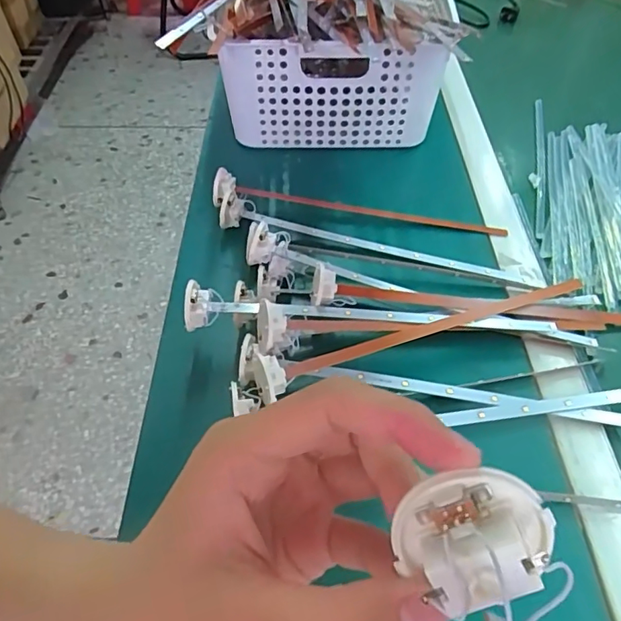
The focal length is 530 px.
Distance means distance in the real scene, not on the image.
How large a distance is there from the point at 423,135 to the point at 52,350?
1.090 meters

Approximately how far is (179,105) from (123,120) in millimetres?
218

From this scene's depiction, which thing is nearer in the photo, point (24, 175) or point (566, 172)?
point (566, 172)

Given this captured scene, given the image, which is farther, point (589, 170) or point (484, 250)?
point (589, 170)

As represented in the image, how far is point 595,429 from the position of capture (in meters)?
0.383

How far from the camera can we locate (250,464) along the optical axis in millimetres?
147

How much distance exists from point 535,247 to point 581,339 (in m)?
0.121

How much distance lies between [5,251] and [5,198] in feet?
0.798

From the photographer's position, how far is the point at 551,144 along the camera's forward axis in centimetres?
61.8

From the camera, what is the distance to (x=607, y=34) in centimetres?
83.1

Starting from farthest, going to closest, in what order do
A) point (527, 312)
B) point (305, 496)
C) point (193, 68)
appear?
point (193, 68) > point (527, 312) > point (305, 496)

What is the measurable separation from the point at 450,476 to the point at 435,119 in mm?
526

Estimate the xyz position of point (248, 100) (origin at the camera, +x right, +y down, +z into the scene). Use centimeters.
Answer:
(-6.6, -22.2, 55.6)

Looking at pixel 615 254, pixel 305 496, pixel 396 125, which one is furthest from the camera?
pixel 396 125

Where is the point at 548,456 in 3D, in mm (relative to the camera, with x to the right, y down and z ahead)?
(170, 105, 377)

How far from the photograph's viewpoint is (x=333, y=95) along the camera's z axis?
1.797 ft

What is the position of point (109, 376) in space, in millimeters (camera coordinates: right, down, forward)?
(-484, 159, 1266)

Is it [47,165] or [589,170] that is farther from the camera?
[47,165]

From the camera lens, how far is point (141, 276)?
145.2 centimetres

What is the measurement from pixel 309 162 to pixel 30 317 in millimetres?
1058

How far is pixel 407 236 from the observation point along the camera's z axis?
52.4 cm

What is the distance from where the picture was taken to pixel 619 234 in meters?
0.519

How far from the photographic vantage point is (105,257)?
1495mm
